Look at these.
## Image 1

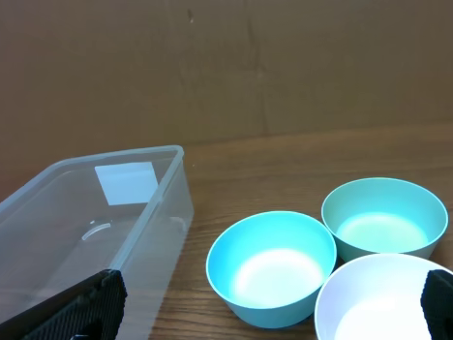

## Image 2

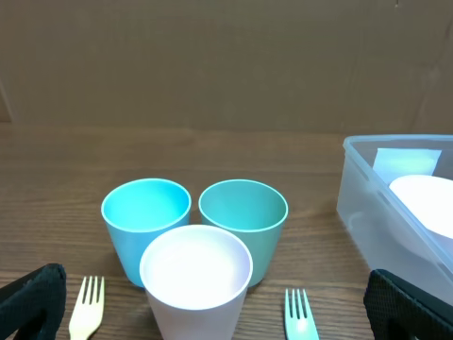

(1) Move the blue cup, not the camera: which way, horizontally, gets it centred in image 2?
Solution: Right.
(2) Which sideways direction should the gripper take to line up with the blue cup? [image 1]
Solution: Right.
